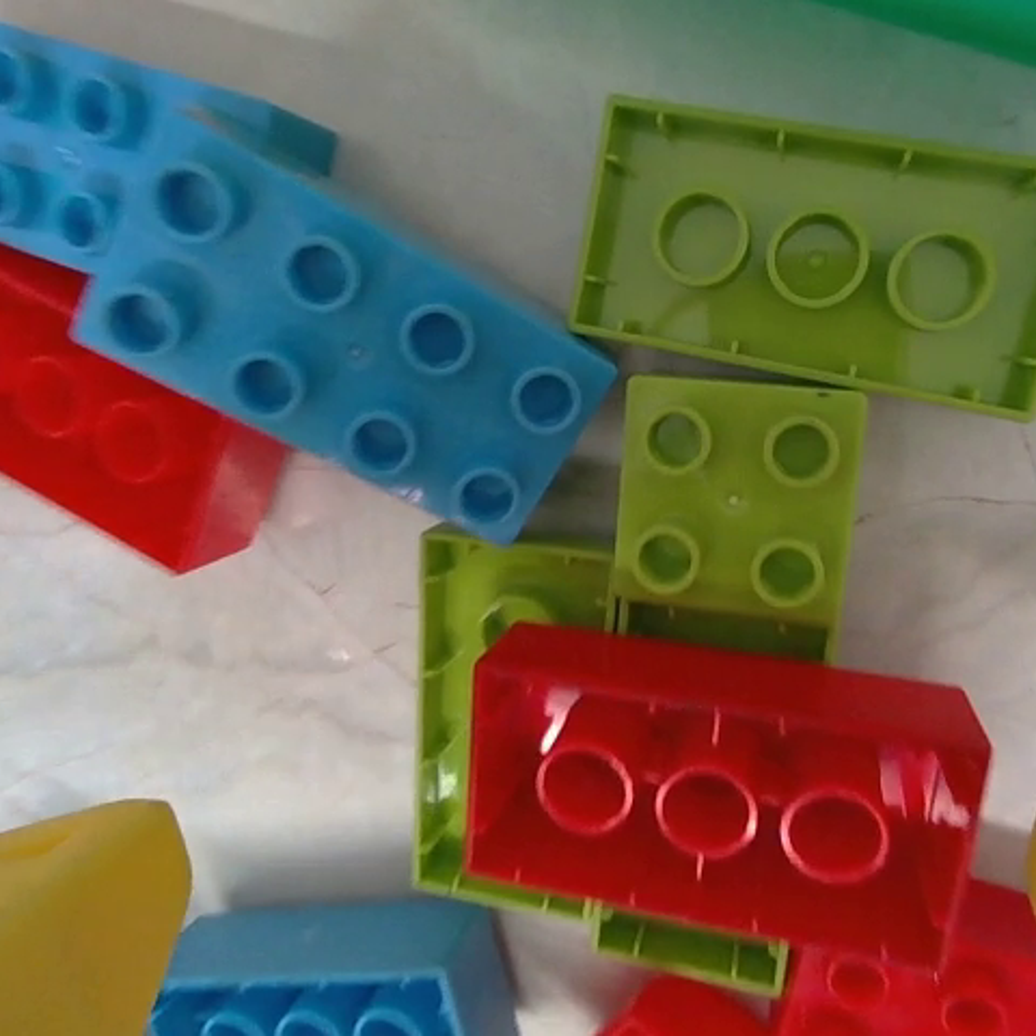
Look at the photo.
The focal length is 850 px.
Q1. If every pixel's y is replaced by the image height minus y, which side of the lime brick seen at [450, 737] does the red brick seen at [728, 791] land on, right or left?
A1. Right

Q2. If each half of the frame held a separate inventory, which half's inventory, left or right, would be missing the blue brick seen at [344, 346]?
A2. Right

Q3. An arm moving in from the image's left side grabs the first object it reaches horizontally. Which is it, the red brick seen at [728, 791] or the blue brick seen at [344, 346]?
A3. The blue brick

